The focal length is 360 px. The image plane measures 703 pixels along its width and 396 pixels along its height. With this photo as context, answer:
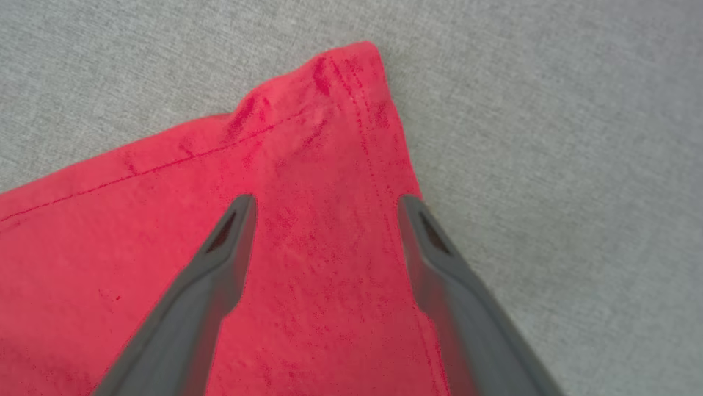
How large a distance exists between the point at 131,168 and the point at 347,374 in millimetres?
132

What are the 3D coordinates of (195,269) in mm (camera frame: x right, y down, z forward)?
(-35, 16, 78)

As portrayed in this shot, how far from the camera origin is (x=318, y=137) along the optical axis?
0.150 metres

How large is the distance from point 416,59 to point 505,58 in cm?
3.9

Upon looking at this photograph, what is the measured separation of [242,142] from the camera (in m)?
0.148

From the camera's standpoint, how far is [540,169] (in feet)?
0.544

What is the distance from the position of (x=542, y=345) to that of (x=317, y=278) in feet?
0.368

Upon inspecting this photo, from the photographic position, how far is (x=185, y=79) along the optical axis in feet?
0.468

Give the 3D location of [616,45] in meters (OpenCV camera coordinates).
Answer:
(0.120, -0.069, 0.166)

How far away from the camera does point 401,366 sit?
0.169 m

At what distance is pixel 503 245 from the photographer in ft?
0.551

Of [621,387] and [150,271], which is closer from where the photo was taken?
[150,271]

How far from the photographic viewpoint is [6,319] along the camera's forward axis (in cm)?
14.5

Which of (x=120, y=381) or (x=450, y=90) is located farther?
(x=450, y=90)

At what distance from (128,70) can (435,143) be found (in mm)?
134

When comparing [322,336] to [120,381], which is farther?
[322,336]

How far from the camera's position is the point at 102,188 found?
0.144 meters

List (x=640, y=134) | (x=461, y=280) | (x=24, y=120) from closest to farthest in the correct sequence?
1. (x=461, y=280)
2. (x=24, y=120)
3. (x=640, y=134)

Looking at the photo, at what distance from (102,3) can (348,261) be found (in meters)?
0.151

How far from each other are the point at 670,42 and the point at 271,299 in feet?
0.717

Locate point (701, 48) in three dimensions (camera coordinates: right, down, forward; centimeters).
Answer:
(16.6, -7.1, 17.3)

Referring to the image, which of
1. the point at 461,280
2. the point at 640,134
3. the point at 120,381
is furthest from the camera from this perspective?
the point at 640,134

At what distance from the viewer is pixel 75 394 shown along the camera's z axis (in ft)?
0.484
